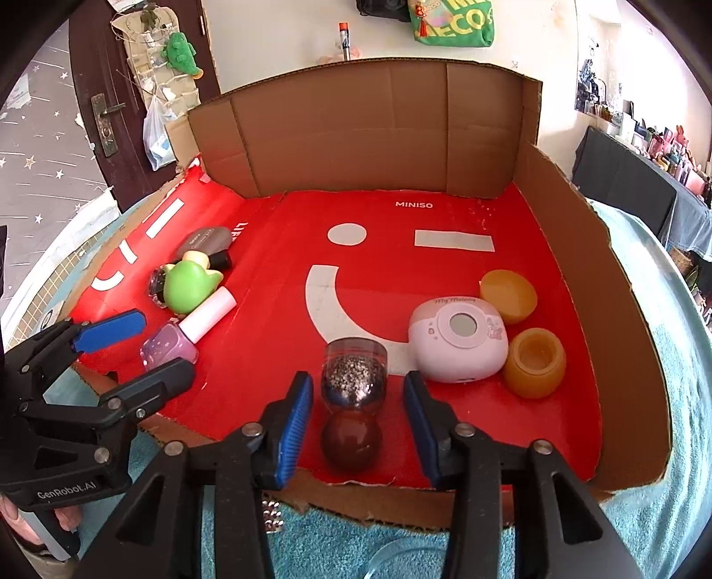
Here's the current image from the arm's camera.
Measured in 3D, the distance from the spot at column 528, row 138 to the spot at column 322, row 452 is twenty-seven centimetres.
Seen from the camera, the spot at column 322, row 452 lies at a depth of eleven centimetres.
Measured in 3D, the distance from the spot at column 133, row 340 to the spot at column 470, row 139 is thirty-four centimetres.
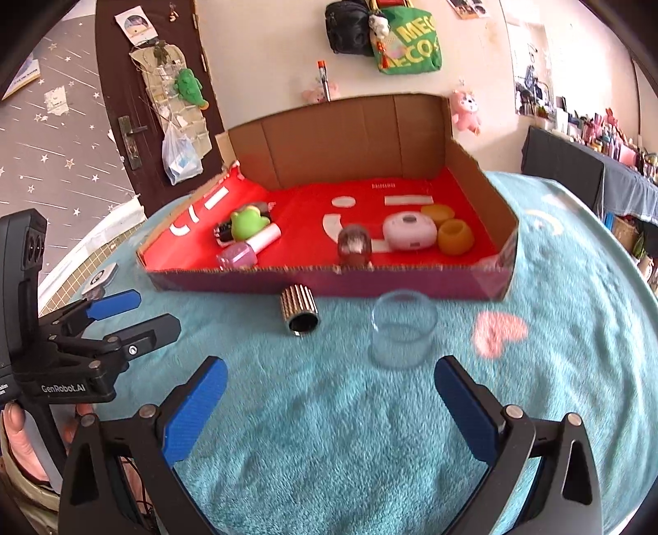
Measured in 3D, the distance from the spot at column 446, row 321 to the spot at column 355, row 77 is one hundred thirty-five centimetres.
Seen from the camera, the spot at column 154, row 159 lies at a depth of eighty-two centimetres.
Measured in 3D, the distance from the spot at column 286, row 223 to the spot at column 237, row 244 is eight centimetres.
